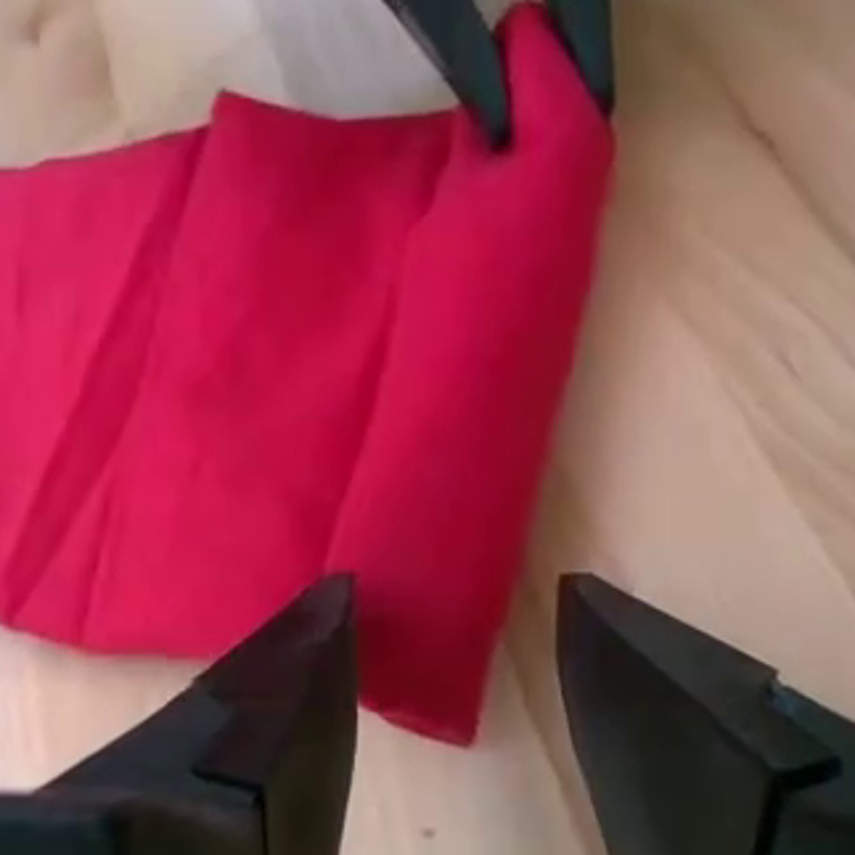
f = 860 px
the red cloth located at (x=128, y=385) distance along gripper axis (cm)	9.9
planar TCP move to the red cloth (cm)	7.1 left, 0.7 up
